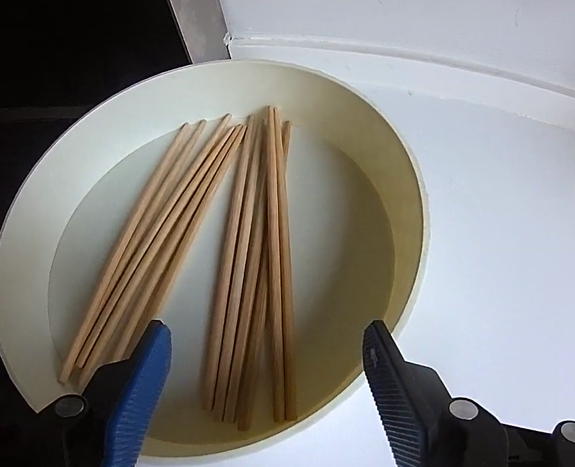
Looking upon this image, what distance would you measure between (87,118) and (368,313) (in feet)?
0.855

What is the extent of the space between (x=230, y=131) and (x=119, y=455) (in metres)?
0.285

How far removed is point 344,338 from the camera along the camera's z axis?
227 mm

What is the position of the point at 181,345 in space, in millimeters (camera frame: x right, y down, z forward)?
(-66, 70, 235)

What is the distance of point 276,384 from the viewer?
213mm

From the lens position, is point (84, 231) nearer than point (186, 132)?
Yes

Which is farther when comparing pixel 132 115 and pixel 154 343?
pixel 132 115

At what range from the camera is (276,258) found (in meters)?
0.250

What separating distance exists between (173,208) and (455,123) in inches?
10.29

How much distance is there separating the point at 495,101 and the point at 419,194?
0.217 metres

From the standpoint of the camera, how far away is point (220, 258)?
26.4 centimetres

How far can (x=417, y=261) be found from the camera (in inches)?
7.41

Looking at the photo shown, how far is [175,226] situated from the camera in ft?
0.905

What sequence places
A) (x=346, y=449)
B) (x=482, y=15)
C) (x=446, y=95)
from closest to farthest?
(x=346, y=449), (x=482, y=15), (x=446, y=95)

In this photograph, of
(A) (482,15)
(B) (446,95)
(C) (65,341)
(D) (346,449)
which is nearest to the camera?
(D) (346,449)

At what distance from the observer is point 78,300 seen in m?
0.259

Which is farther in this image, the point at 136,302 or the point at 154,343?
the point at 136,302

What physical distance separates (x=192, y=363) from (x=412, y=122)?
277mm

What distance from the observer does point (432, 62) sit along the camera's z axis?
0.333 meters

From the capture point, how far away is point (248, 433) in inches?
7.91

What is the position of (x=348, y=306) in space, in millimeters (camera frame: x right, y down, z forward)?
(38, 44, 237)

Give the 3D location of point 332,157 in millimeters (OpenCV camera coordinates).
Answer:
(35, -58, 298)

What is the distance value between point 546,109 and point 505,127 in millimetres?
54
